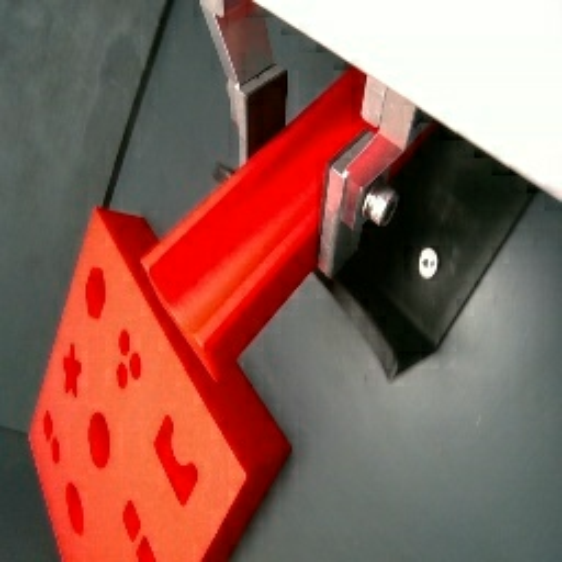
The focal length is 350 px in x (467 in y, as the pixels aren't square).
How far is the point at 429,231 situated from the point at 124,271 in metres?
0.224

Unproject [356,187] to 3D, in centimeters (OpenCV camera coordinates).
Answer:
(2.8, -2.4, 11.5)

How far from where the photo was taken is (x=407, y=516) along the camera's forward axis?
0.193 meters

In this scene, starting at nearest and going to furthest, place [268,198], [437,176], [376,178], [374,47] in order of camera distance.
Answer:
1. [374,47]
2. [376,178]
3. [268,198]
4. [437,176]

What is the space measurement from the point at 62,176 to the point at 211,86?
0.193 m

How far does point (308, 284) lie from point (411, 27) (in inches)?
6.88

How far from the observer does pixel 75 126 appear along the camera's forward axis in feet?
1.153

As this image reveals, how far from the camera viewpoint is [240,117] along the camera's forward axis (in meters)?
0.148

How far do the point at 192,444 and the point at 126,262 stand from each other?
0.125 meters

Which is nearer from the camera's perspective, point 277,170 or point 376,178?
point 376,178

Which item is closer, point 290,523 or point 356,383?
point 356,383

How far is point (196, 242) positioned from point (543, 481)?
17.7 cm

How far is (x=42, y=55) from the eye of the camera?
1.075ft

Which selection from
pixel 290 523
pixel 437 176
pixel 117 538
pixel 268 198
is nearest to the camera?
pixel 268 198

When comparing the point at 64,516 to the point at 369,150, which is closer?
the point at 369,150

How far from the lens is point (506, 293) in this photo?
16.9 centimetres

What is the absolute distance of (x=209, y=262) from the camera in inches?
5.09

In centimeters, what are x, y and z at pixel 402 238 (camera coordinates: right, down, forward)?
(7.2, -1.9, 19.2)

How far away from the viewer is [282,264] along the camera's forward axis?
0.132m

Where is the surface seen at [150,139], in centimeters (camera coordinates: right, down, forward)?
(-12.5, -10.9, 34.4)

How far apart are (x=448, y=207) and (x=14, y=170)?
41.3 cm

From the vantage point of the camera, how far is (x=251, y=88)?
0.463 feet

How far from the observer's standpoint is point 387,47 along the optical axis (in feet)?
0.226
